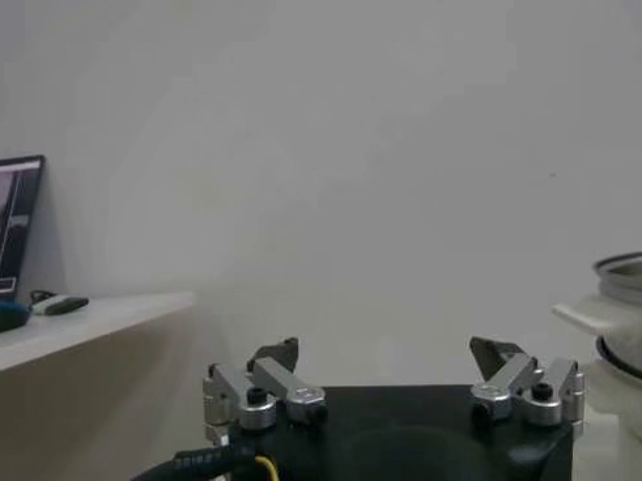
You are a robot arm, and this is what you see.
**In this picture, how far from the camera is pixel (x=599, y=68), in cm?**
I'd estimate 56.1 centimeters.

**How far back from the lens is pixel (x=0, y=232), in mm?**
Depth: 699 millimeters.

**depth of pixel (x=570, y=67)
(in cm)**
The camera is 56.8 centimeters from pixel (x=570, y=67).

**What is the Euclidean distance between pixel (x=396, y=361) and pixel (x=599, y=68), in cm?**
About 50.8 centimeters apart.

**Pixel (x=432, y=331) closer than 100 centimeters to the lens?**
Yes.

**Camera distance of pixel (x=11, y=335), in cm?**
Around 42.0 centimeters.

